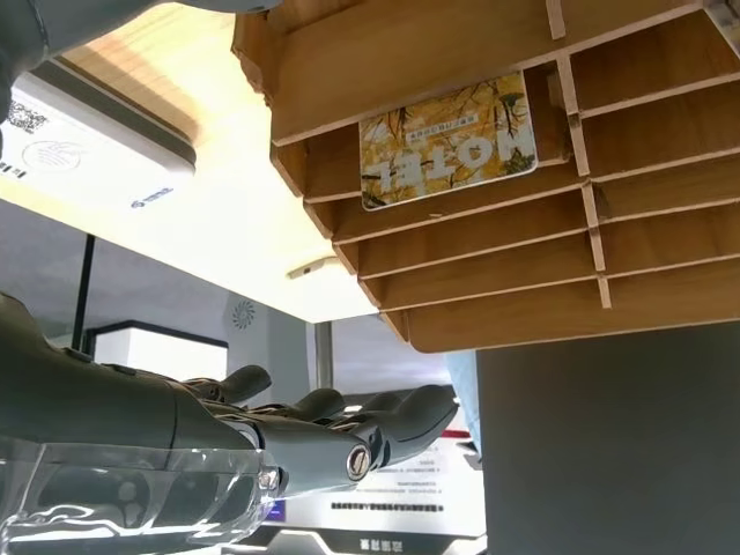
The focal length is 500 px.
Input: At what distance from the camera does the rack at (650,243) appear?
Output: 214 millimeters
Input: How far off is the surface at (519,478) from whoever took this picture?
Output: 270 millimeters
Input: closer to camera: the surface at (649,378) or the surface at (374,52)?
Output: the surface at (374,52)
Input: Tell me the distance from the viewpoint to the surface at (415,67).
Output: 168 millimeters
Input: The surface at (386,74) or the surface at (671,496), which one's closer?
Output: the surface at (386,74)
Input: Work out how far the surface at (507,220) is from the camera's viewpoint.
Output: 217 millimeters
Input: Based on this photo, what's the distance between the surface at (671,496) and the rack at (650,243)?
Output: 119 millimeters
